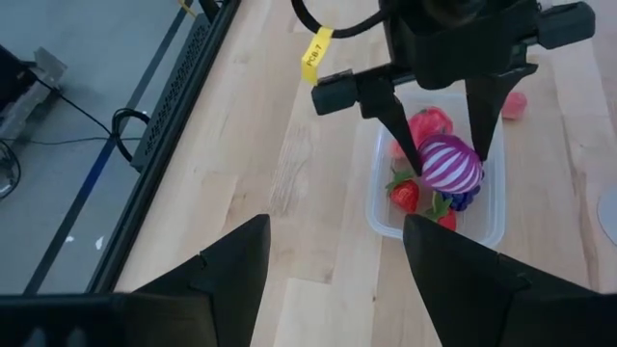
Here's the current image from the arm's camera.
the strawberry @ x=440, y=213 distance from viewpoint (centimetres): 31
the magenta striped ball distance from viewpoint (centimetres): 24
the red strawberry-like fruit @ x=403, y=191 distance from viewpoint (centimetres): 33
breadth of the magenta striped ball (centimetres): 4
